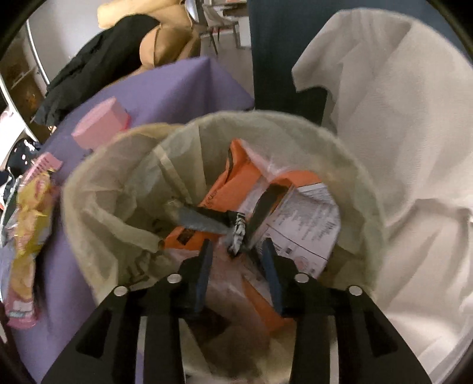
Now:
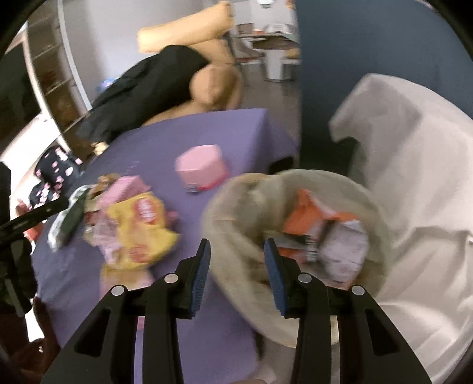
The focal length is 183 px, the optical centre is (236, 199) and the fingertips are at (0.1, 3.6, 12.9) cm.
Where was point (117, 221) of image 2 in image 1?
[20, 206]
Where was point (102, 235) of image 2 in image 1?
[12, 224]
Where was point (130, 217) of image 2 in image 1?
[29, 200]
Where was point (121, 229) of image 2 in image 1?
[20, 215]
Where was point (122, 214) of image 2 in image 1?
[25, 198]
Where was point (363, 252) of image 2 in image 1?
[332, 236]
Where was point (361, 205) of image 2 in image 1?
[327, 159]
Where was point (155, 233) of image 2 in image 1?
[33, 216]
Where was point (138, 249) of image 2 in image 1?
[26, 236]
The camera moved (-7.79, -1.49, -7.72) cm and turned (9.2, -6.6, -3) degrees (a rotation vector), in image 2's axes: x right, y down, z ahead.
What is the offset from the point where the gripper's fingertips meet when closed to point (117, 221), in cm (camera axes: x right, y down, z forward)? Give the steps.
Match in image 1: (20, 206)
Lens distortion: too large to triangulate
Estimated depth ≈ 18.8 cm
Right of the camera ≈ -14.5 cm
Down from the camera ≈ 2.7 cm
From the fingertips = (right, down, depth) - fingertips = (-14.5, 2.7, 18.8) - (0.1, 3.6, 12.9) = (-14.6, -0.9, 5.9) cm
Is that point where the fingertips would close? no
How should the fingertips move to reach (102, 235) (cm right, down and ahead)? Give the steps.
Match in image 1: (12, 224)
Lens distortion: too large to triangulate
Estimated depth ≈ 17.9 cm
Right of the camera ≈ -16.7 cm
Down from the camera ≈ 4.5 cm
From the fingertips = (right, down, depth) - fingertips = (-16.7, 4.5, 17.9) - (0.1, 3.6, 12.9) = (-16.8, 0.9, 5.0) cm
Is that point where the fingertips would close? no
